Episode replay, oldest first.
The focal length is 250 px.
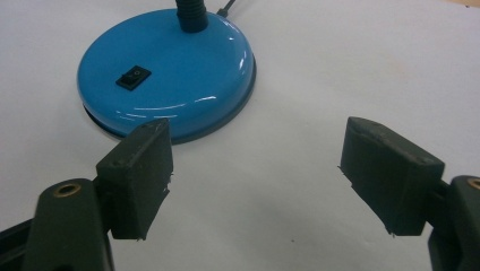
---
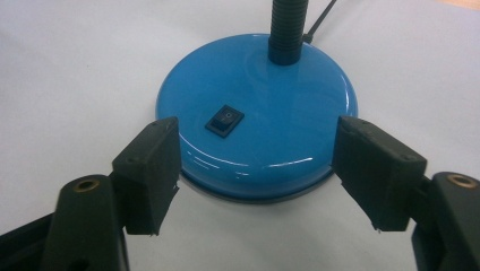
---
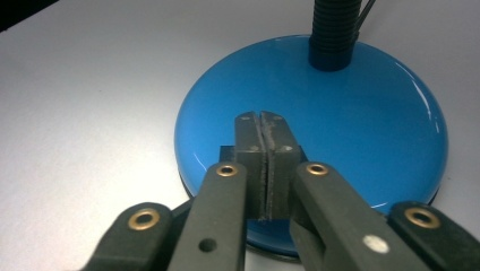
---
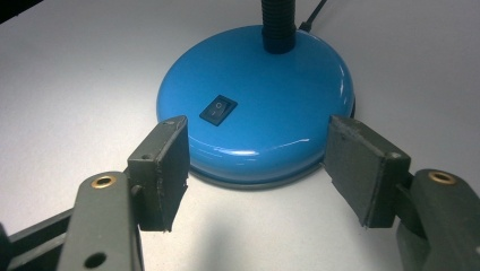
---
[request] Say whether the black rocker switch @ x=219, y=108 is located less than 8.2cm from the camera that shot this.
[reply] No.
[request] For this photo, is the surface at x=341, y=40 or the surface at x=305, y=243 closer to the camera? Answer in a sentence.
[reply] The surface at x=305, y=243 sits closer.
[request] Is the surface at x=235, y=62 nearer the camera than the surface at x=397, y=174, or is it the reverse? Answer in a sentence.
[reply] The surface at x=397, y=174 is closer.
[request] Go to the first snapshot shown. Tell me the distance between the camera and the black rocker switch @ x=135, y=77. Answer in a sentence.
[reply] The depth is 17.4cm.
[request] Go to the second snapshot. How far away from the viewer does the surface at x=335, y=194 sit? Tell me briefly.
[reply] Roughly 14.8cm from the viewpoint.
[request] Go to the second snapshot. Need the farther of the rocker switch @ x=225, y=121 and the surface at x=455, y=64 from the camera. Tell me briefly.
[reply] The surface at x=455, y=64, by depth.
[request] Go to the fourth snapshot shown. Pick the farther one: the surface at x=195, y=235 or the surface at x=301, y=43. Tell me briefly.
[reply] The surface at x=301, y=43, by depth.
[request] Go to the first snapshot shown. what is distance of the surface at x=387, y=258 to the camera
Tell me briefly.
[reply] Looks like 13.0cm.
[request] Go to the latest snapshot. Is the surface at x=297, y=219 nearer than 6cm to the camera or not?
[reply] No.
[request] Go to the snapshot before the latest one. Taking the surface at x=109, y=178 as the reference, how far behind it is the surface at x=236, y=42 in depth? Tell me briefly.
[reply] About 5.9cm.
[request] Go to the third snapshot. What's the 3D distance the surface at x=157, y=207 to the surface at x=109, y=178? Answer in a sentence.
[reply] It's about 10.6cm.
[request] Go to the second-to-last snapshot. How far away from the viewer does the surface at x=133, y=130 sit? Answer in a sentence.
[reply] It's about 16.8cm away.
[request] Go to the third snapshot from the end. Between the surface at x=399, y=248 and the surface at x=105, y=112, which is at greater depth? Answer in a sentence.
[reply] The surface at x=105, y=112 sits farther back.
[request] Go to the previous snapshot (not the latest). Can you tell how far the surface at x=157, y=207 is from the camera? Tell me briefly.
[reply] 6.0cm.
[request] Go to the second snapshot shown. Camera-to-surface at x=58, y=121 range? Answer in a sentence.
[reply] The depth is 18.8cm.
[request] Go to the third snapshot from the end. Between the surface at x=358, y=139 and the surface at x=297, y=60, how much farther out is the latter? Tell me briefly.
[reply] 9.0cm, approximately.
